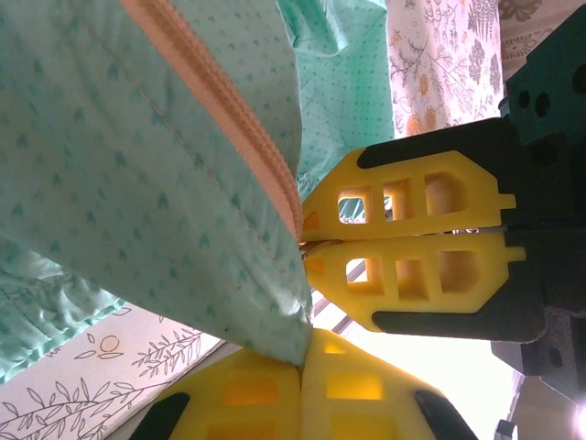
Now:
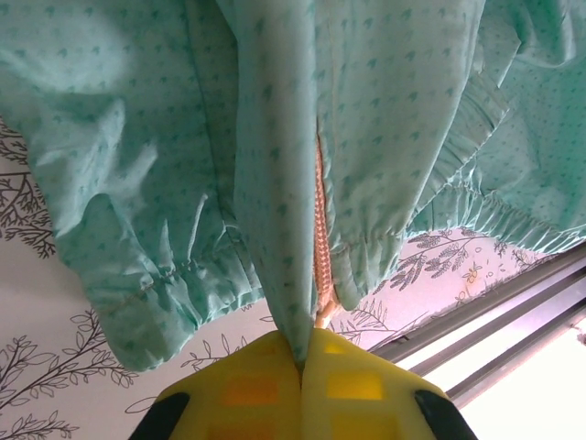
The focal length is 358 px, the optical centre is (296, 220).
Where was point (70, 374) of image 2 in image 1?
out of view
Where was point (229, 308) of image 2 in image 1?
[28, 362]
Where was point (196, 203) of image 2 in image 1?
out of view
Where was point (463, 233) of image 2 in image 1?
hidden
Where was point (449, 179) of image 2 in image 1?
hidden
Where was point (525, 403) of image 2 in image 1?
[381, 341]
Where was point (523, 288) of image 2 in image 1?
hidden
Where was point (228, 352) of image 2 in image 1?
[41, 403]
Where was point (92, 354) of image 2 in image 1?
out of view
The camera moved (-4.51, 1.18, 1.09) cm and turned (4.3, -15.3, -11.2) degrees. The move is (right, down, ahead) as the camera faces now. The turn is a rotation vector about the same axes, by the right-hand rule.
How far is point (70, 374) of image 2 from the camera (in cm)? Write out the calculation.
Match in image 1: out of view, so can't triangulate
Depth by eye: about 11.5 cm
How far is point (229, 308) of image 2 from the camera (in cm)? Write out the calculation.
Match in image 1: (28, 362)
Lens distortion: small
Corrected for the turn = (28, 362) rotated by (-4.3, 15.3, 11.2) degrees = (129, 330)
Disparity in x = 129 - 229 = -100 px
Pixels from centre = 129 - 296 = -167 px
Depth = (focal length * move right - pixels from centre * move ahead) / disparity = (358 * (-4.51) - (-167) * 1.09) / (-100) = (-1614.58 - (-182.03)) / (-100) = -1432.55 / (-100) = 14.3 cm
